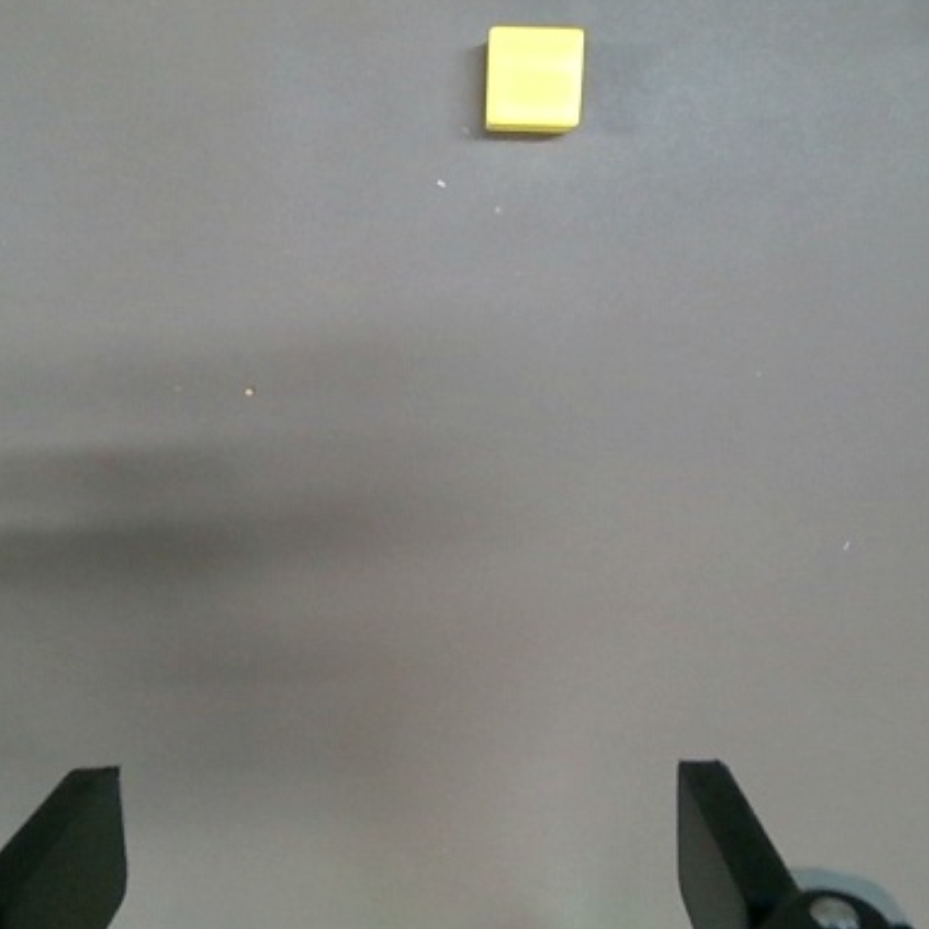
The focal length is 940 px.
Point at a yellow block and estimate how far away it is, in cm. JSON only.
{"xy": [536, 59], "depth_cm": 49.3}
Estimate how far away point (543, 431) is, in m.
0.585
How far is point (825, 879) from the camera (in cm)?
65.8
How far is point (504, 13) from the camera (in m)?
0.530
